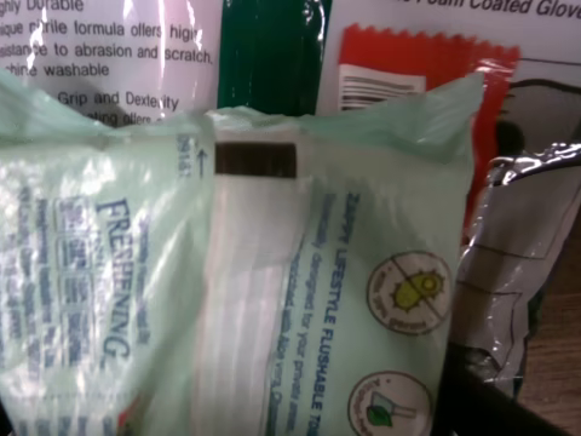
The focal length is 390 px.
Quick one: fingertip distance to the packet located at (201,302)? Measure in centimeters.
4.3
